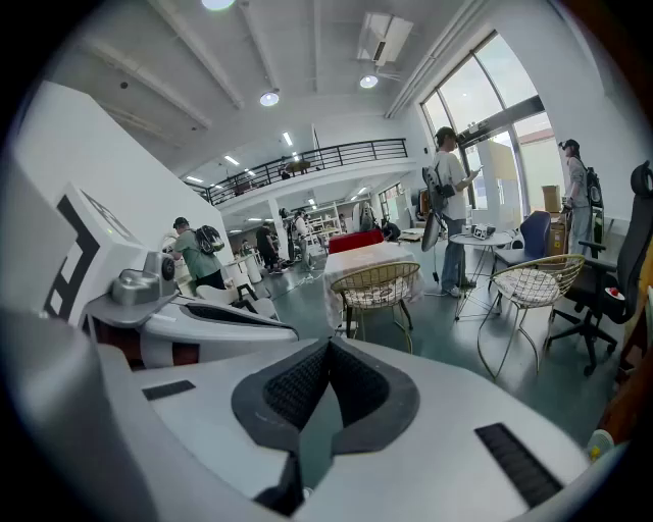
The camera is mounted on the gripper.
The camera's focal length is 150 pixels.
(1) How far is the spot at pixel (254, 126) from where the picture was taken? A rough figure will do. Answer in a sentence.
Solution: In camera coordinates, the spot at pixel (254, 126) has a depth of 11 feet.
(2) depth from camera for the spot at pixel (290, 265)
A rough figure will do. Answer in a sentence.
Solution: Along the camera's viewing axis, the spot at pixel (290, 265) is 15 feet out.
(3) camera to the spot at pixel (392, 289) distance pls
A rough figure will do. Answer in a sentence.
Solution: The spot at pixel (392, 289) appears at a camera distance of 3 feet.
